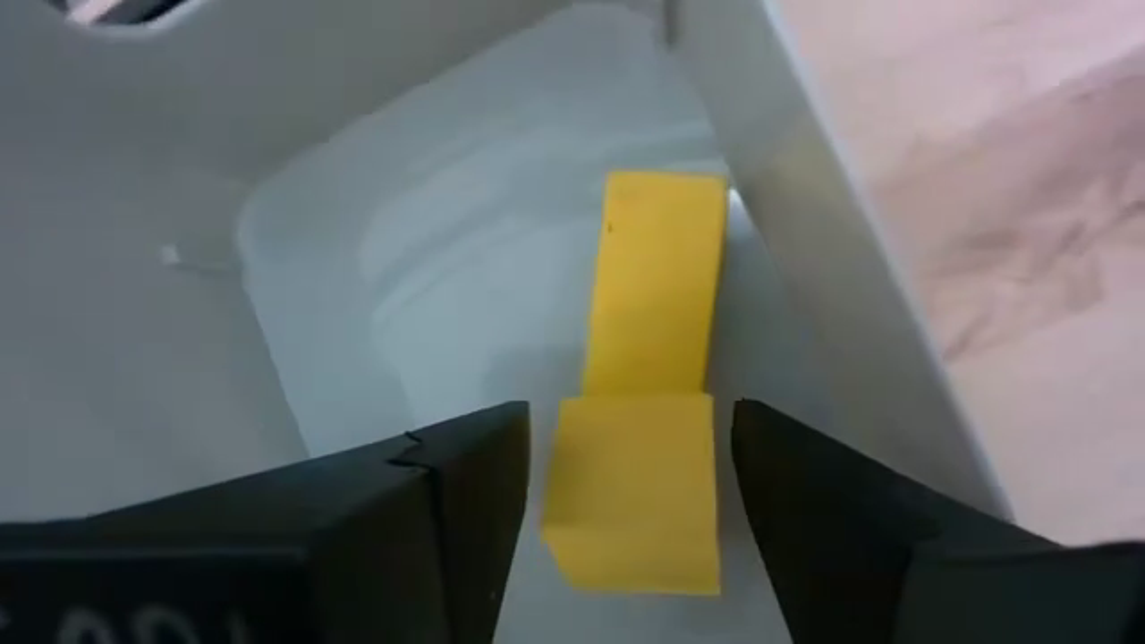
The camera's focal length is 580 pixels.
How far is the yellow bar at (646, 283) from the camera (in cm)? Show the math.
Physical size ≈ 2.3 cm
Edges: (596, 278), (716, 292)
Size in pixels = √((716 - 596)² + (292 - 278)²) = 121 px
Distance = focal length · physical size / size in pixels = 580 · 2.3 / 121 = 11.0 cm
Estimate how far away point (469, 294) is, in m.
0.144
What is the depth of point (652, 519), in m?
0.095
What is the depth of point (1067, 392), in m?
0.119
